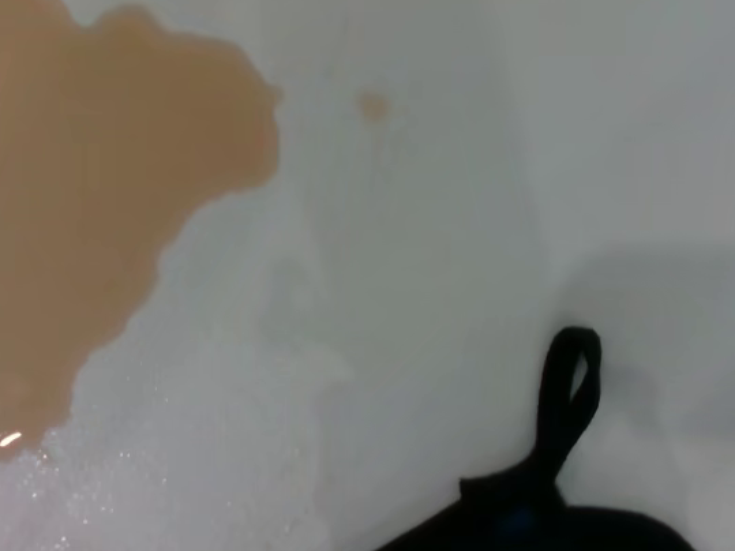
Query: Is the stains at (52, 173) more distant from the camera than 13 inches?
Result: no
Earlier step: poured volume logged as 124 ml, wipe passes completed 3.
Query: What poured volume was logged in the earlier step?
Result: The logged poured volume was 124 ml.
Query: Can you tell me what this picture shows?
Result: A brown puddle and a small separate drop lie on a pale surface, with a dark item that has a fabric-like loop at the bottom edge.
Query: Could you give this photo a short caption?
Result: Brown spill on a white surface
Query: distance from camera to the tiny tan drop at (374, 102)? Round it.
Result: Looks like 9 inches.
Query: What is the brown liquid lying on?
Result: A pale, whitish surface
